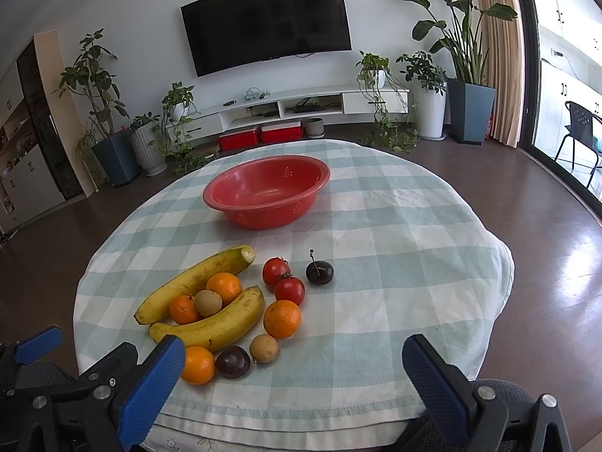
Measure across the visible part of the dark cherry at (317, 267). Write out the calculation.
True span ≈ 2.8 cm
Edge pixels: (308, 265), (333, 271)
Apparent span = sqrt((333 - 308)^2 + (271 - 265)^2) = 26 px
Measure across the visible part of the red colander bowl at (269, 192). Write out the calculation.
True span ≈ 16.5 cm
Edge pixels: (212, 208), (329, 176)
Apparent span = sqrt((329 - 212)^2 + (208 - 176)^2) = 121 px
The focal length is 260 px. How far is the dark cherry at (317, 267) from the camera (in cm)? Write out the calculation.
Distance from the camera = focal length * true span / apparent span = 260 * 2.8 / 26 = 28.0 cm
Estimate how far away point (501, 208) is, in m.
1.084
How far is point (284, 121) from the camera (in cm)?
198.8
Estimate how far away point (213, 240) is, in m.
0.382
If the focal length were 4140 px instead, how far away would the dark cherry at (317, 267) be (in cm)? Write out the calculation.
Distance from the camera = focal length * true span / apparent span = 4140 * 2.8 / 26 = 445.8 cm
